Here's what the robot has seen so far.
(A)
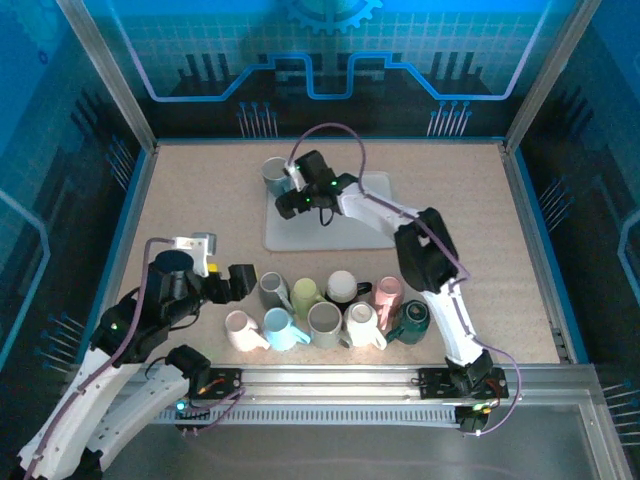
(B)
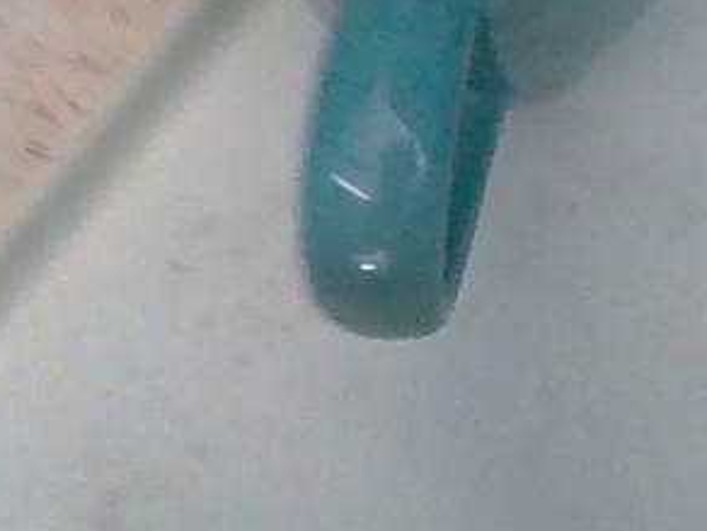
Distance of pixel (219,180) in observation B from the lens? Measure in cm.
18.5 centimeters
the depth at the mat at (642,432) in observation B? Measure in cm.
16.5 centimeters
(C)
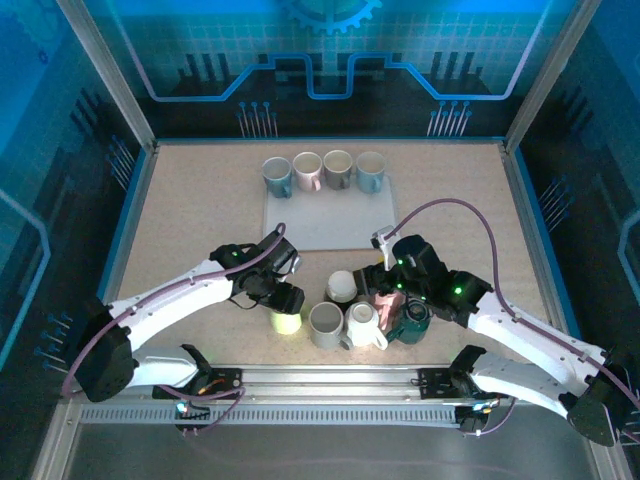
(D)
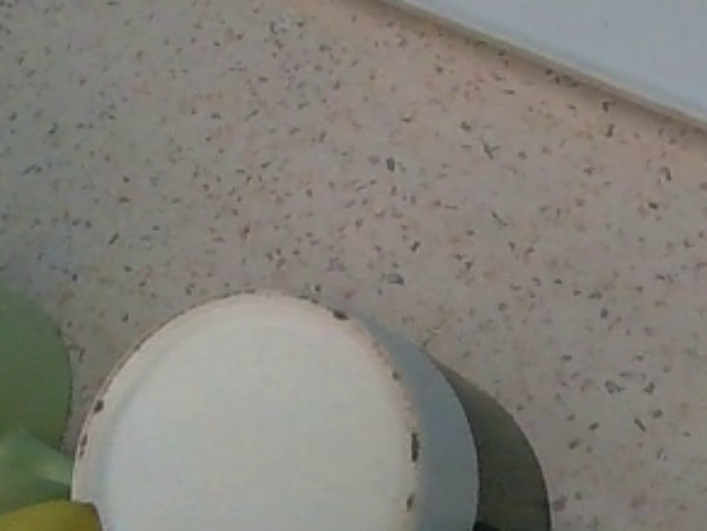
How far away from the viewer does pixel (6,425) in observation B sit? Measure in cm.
18.2 centimeters
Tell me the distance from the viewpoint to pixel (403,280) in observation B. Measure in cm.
9.2 centimeters
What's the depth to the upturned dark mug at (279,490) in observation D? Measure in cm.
16.9 centimeters
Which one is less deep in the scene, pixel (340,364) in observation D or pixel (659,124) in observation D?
pixel (340,364) in observation D
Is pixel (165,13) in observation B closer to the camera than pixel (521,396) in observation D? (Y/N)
Y
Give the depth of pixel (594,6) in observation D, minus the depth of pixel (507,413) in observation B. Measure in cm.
12.6 centimeters
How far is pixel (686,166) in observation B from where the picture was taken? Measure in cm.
17.2 centimeters
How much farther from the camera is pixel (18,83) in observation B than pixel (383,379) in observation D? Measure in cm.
2.9 centimeters
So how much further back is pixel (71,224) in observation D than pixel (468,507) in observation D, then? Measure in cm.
14.5 centimeters
